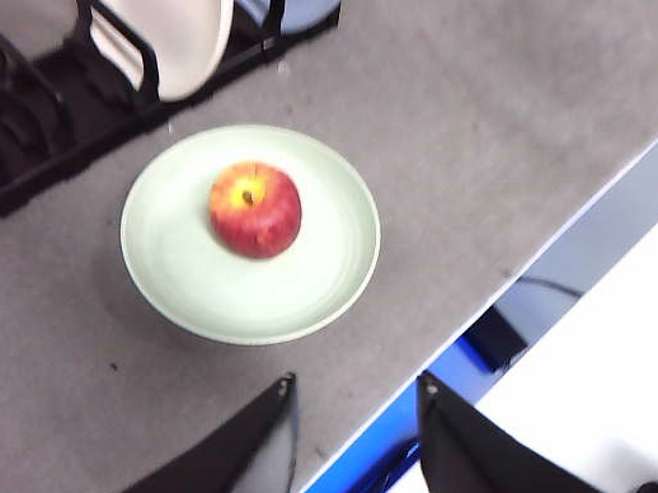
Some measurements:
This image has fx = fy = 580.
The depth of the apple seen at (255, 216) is 42.1 centimeters.
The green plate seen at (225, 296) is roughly 19.9 centimeters across.
